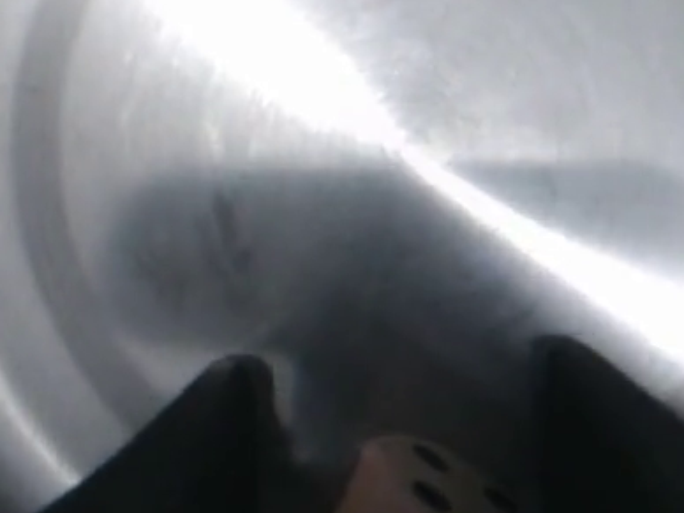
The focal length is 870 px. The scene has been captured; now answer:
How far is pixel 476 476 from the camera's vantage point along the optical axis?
115 millimetres

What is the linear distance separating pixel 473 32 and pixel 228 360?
0.187 ft

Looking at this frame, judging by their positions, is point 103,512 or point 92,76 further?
point 92,76

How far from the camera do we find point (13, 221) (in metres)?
0.127

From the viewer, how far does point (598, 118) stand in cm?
12.1

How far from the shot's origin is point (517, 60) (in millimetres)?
122

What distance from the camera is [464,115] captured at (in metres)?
0.123

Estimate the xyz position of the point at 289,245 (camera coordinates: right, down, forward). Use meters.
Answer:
(-0.007, -0.002, 0.125)

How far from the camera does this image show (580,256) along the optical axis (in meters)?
0.122

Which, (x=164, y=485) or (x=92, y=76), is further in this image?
(x=92, y=76)

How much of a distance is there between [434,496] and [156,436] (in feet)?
0.109

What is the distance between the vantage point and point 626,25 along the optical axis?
120 mm

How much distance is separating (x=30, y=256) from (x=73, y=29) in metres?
0.033

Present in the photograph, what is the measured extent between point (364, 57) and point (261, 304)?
0.126ft

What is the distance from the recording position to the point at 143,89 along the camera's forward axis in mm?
125

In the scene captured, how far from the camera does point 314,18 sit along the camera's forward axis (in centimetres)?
12.3

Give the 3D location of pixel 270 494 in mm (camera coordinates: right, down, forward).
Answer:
(-10, 34, 127)

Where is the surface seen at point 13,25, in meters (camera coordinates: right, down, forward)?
(-0.047, -0.033, 0.124)

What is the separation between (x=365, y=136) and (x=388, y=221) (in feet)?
0.041

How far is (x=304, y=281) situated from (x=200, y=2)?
1.68 inches
